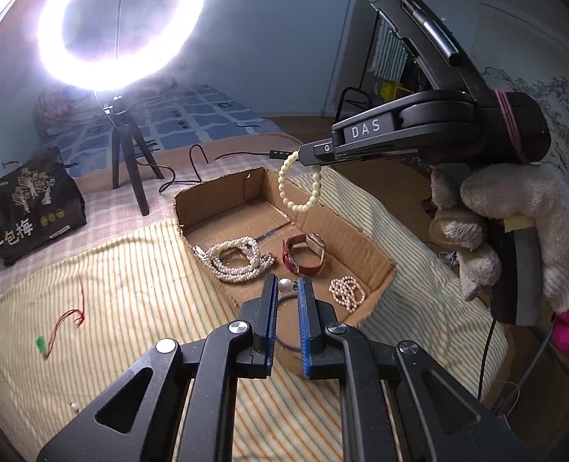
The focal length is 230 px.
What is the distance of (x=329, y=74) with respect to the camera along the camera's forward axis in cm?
175.4

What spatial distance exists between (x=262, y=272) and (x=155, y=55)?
352mm

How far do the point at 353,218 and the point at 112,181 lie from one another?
499 mm

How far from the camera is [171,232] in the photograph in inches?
12.58

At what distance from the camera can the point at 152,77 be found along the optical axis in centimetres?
75.1

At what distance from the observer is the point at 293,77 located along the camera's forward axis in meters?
1.637

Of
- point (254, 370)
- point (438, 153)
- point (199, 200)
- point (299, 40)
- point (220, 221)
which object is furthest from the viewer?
point (299, 40)

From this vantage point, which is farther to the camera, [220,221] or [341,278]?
[220,221]

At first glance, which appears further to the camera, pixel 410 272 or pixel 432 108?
pixel 410 272

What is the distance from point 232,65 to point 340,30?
1.043m

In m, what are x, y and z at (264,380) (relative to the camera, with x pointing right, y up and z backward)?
(-0.020, -0.151, -0.201)

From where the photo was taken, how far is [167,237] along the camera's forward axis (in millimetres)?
311

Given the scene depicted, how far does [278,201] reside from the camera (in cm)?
37.7

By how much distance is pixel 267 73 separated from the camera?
4.951 feet

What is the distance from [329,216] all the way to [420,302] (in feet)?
0.607

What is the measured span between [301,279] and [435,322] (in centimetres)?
27.6

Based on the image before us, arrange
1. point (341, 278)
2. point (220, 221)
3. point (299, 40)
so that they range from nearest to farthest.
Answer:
1. point (341, 278)
2. point (220, 221)
3. point (299, 40)

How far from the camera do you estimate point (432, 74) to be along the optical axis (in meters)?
0.078

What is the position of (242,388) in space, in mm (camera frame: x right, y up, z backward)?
(-41, -157, -192)

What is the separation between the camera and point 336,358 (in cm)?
6.6

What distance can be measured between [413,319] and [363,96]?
82.88 inches

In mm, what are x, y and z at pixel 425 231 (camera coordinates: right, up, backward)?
(661, -6, -958)
